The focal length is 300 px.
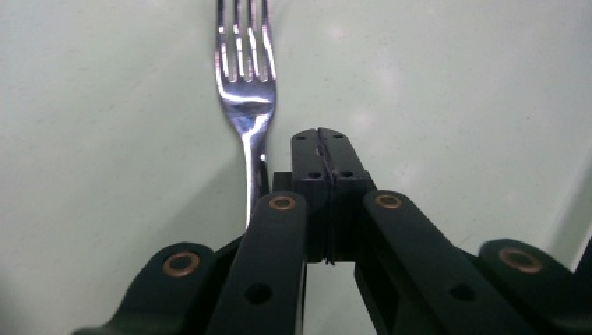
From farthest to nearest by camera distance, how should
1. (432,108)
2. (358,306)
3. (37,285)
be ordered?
(432,108) > (358,306) > (37,285)

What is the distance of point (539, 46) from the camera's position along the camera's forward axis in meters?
0.170

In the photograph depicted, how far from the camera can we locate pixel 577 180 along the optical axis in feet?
0.535

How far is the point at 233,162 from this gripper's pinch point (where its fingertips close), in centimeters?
3.7

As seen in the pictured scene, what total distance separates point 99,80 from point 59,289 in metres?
0.077

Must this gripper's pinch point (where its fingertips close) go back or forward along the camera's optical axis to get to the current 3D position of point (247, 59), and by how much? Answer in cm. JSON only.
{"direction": "forward", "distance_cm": 1.8}

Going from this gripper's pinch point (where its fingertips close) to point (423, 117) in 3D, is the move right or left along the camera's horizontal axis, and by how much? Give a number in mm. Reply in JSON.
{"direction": "right", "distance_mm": 52}

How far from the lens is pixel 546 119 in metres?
0.165

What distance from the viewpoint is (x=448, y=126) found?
150mm

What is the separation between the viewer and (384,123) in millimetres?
141

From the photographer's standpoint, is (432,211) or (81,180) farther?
(432,211)

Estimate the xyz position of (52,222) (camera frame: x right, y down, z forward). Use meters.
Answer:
(-0.086, 0.019, 0.106)

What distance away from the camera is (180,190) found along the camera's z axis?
11.7 cm

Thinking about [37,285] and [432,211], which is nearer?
[37,285]

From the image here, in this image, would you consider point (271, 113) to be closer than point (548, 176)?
Yes

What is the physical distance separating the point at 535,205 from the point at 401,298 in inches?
5.62

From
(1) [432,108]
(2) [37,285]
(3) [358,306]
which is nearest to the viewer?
(2) [37,285]

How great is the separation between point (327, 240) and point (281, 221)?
22mm

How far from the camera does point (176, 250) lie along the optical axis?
65 millimetres

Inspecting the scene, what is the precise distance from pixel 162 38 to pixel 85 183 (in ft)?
0.210

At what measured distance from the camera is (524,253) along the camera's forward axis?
62 millimetres

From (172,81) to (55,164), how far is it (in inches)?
2.03

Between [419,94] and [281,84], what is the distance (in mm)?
69

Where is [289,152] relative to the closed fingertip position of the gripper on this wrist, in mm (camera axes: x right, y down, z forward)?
(-13, -8, 18)

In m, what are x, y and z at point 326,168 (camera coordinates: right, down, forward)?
(0.009, 0.000, 0.088)

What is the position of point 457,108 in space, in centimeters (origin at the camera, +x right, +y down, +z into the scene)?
(8.1, -3.0, 15.2)

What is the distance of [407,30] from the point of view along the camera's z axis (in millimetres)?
151
